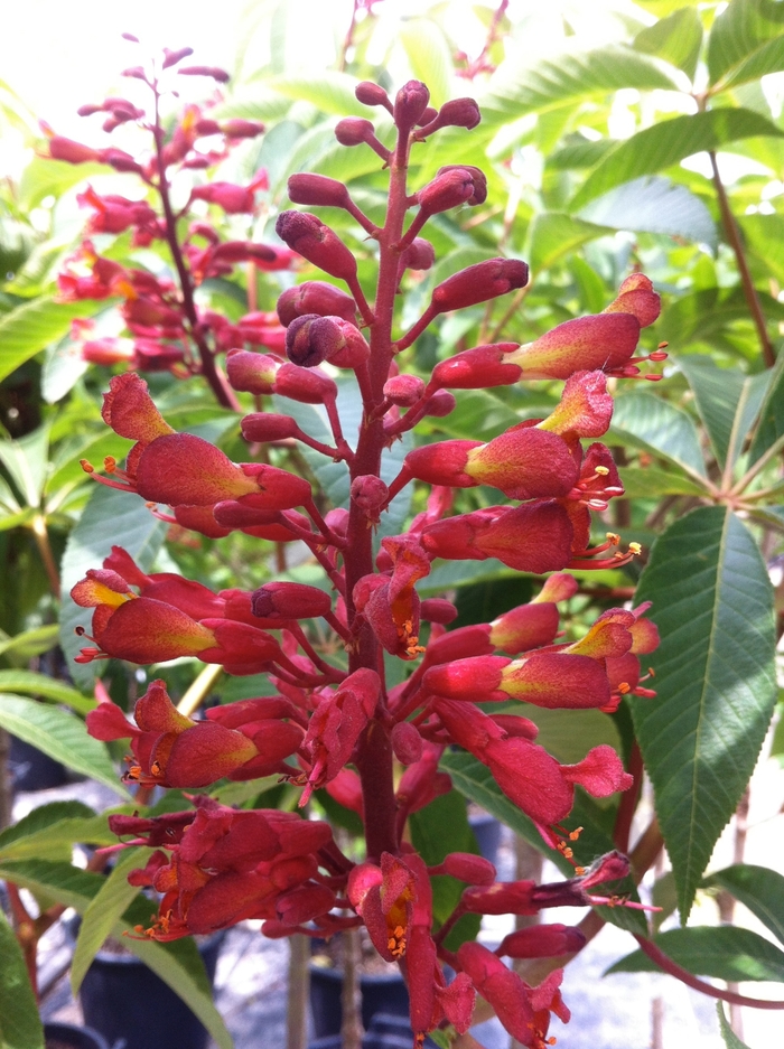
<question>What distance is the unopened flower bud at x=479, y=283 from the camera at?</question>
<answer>The scene depth at the unopened flower bud at x=479, y=283 is 31.1 cm.</answer>
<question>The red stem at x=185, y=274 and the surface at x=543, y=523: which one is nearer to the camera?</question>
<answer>Between the red stem at x=185, y=274 and the surface at x=543, y=523, the one closer to the camera is the surface at x=543, y=523.</answer>
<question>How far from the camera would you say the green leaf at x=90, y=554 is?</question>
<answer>From where the picture was taken, the green leaf at x=90, y=554 is about 41.0 cm away.</answer>
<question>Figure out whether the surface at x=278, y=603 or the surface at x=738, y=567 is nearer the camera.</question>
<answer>Of the surface at x=738, y=567 and the surface at x=278, y=603, the one in front from the camera's view is the surface at x=278, y=603.</answer>
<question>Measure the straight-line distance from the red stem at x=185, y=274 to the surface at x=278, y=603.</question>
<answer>The direct distance between the red stem at x=185, y=274 and the surface at x=278, y=603 works out to 20.6 cm.</answer>
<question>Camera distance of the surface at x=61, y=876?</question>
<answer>Along the camera's viewing axis, the surface at x=61, y=876 is 38.0 cm out.</answer>
